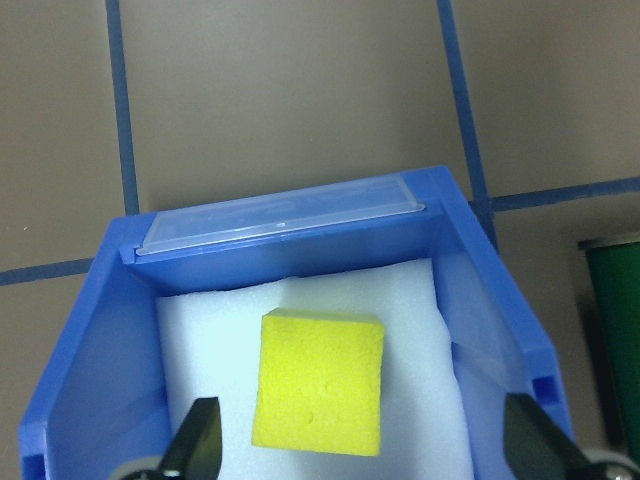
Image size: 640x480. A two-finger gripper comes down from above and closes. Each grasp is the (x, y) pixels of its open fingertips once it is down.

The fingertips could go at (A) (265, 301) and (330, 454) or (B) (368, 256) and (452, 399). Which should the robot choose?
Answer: A

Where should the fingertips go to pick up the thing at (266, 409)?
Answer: [[246, 366], [398, 379]]

